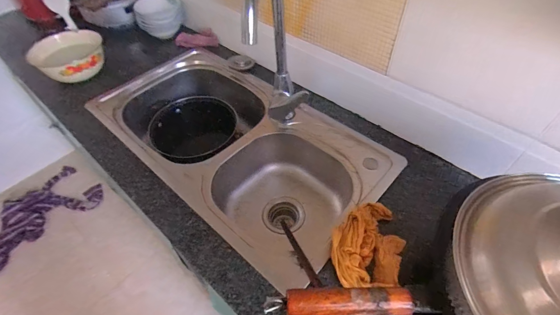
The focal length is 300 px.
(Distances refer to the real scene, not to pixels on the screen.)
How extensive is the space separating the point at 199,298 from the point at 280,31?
43.19 inches

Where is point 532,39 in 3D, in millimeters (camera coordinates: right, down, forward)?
(399, -186, 474)

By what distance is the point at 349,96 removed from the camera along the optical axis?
0.784m

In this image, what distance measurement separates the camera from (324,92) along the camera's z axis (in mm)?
828

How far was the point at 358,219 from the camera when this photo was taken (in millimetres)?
556

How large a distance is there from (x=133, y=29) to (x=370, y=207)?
1026 mm

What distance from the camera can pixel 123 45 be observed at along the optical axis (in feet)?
3.659

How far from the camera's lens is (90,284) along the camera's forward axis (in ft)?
4.236

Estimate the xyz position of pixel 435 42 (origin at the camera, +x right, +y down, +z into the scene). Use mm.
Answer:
(297, -219, 574)

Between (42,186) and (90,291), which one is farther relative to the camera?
(42,186)

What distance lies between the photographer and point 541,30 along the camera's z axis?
46.0cm

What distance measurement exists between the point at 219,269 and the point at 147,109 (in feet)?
1.892

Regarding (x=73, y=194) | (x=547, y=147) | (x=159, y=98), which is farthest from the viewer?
(x=73, y=194)

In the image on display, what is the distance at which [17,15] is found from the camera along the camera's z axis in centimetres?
107.5

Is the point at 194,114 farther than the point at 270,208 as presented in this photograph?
Yes

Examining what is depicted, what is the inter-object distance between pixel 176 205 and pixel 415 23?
594 mm

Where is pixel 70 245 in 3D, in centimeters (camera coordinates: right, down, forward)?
(-96.1, 40.5, 138.5)

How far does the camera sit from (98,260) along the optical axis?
136.5cm

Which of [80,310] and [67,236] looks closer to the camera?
[80,310]

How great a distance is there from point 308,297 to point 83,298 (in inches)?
51.88

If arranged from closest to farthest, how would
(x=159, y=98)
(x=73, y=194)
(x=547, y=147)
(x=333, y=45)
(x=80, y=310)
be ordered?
(x=547, y=147) < (x=333, y=45) < (x=159, y=98) < (x=80, y=310) < (x=73, y=194)

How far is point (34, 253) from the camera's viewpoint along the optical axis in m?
1.330

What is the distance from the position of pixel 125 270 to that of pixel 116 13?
1.047 meters
